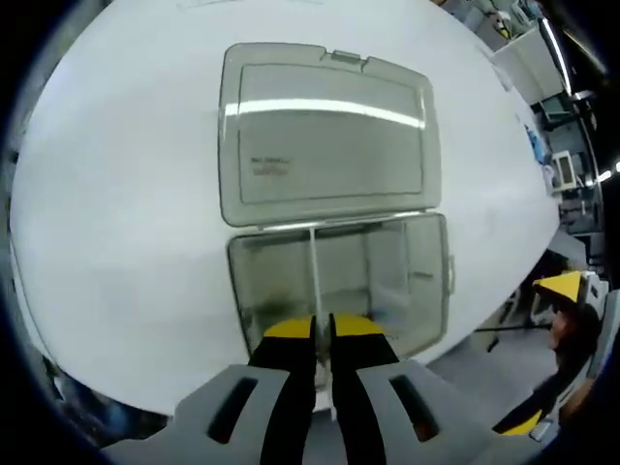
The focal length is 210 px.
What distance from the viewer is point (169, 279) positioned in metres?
0.131

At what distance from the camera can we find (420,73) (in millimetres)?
228

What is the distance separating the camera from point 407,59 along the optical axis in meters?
0.223

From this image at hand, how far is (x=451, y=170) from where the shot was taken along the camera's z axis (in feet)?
0.729

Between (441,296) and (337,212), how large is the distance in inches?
4.72

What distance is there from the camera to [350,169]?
134 millimetres

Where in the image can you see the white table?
[116,223]

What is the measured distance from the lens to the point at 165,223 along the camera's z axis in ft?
0.437

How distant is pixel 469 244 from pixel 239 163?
0.928 feet

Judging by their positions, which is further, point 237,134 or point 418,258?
point 418,258

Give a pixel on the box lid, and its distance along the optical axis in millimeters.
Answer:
[325,136], 125 millimeters

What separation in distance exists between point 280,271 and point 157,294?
0.112 meters

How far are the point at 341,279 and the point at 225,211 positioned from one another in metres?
0.109

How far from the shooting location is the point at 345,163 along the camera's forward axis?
13.3 cm

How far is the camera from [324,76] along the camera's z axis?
11.3cm

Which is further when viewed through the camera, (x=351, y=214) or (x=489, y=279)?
(x=489, y=279)

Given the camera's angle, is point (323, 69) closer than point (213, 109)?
Yes

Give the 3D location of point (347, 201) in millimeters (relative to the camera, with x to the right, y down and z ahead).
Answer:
(19, -16, 136)

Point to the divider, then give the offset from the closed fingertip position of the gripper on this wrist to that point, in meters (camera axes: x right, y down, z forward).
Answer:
[315, 281], offset (0.000, -0.006, 0.038)

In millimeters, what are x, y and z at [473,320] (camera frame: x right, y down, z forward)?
(241, 147, 228)

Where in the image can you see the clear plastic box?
[431,300]
